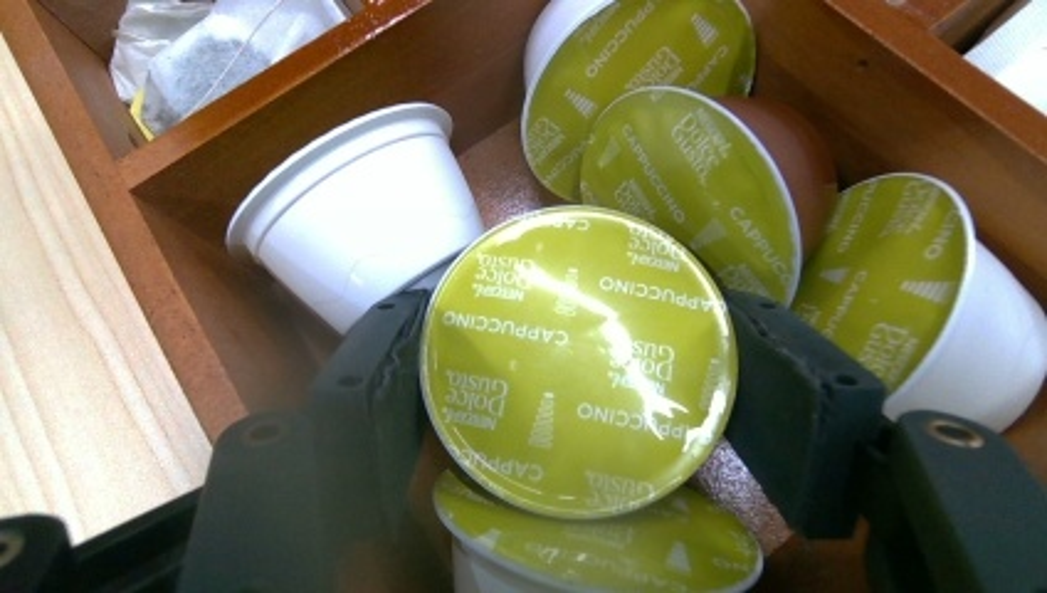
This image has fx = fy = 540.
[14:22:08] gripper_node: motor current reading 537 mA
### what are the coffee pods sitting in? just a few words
a brown wooden compartment box

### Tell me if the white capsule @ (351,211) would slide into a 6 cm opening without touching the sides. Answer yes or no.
Yes

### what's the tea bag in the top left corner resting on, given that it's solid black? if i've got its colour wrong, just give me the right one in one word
white

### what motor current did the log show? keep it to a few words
537 mA

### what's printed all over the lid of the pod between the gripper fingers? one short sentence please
it has repeated pale lettering that says cappuccino and nescafé dolce gusto.

